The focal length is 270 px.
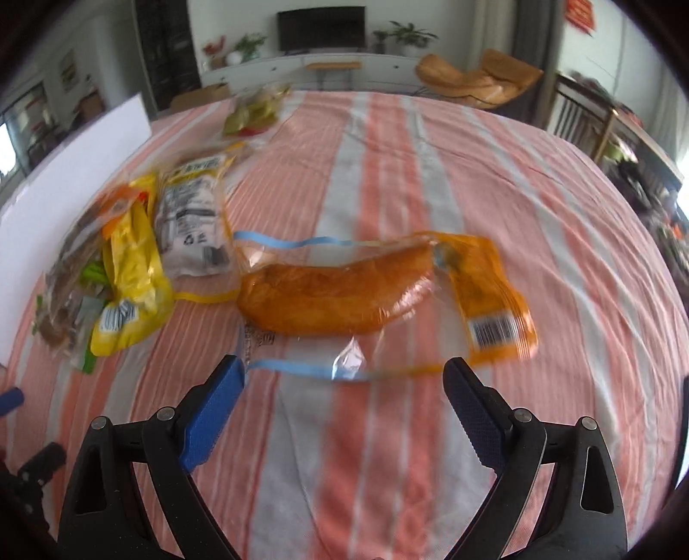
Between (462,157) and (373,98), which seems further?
(373,98)

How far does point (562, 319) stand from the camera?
0.404 ft

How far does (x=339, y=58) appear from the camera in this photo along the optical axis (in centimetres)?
173.0

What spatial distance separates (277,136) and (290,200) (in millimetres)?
130

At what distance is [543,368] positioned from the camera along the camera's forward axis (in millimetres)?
110

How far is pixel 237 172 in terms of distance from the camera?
0.215 metres

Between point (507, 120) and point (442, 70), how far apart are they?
157.3 centimetres

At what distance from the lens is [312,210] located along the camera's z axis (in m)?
0.177

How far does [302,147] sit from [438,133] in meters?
0.159

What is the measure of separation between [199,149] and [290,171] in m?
0.163

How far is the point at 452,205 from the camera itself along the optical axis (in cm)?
17.8

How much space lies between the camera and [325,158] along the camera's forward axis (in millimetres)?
219

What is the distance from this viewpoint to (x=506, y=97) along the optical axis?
1.150 metres

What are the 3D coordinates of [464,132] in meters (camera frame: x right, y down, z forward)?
(0.154, -0.192, 0.267)

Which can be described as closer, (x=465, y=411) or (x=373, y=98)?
(x=465, y=411)

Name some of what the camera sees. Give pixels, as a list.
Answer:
- yellow pack (129, 276)
- orange chicken-leg pack (370, 293)
- grey pack (194, 220)

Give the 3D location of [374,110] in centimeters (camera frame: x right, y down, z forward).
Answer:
(4.5, -23.8, 30.1)

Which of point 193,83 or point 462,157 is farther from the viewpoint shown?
point 193,83
